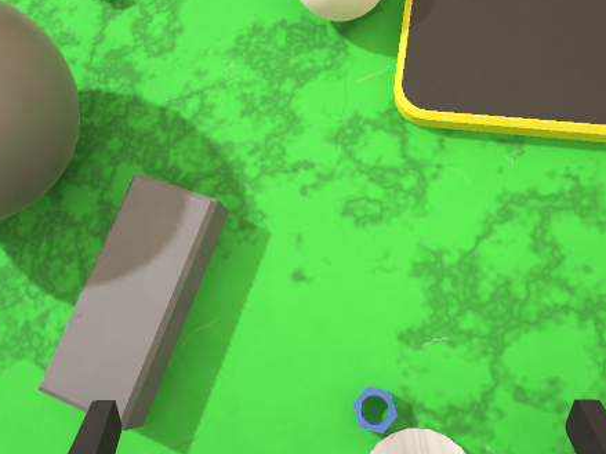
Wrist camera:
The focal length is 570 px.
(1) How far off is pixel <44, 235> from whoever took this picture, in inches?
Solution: 6.7 inches
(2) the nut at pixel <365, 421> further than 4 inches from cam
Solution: yes
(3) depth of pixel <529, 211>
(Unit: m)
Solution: 0.151 meters
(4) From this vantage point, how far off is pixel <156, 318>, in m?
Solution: 0.145 meters
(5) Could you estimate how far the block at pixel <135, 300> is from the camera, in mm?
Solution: 147 millimeters
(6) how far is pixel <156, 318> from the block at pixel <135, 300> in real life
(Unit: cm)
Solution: 0.8 centimeters
